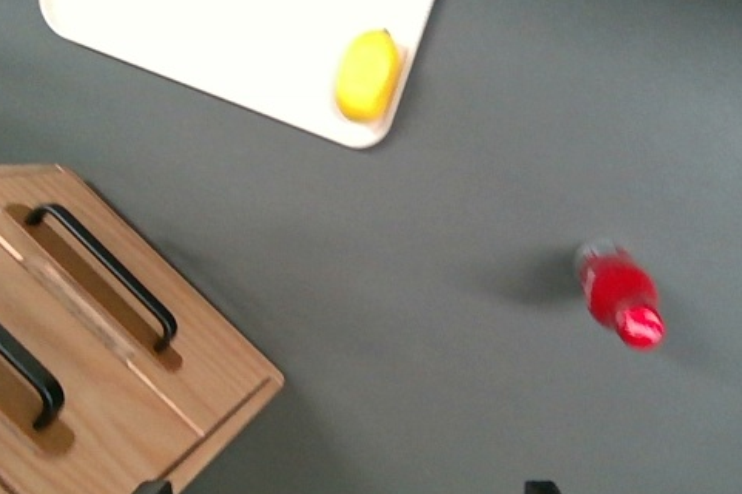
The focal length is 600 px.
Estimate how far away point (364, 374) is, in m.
0.64
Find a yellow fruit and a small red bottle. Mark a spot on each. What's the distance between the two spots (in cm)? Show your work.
Yellow fruit: pixel (369, 74), depth ≈ 51.6 cm
Small red bottle: pixel (620, 300), depth ≈ 41.4 cm
Difference across the image ≈ 26.3 cm
Depth difference = 51.6 − 41.4 = 10.2 cm
Straight-line distance = √(difference across the image² + depth difference²) = √(26.3² + 10.2²) = 28.2 cm
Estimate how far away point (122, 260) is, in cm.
58.9
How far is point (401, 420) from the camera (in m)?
0.65
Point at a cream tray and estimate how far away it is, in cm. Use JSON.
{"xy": [221, 10], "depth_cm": 57.0}
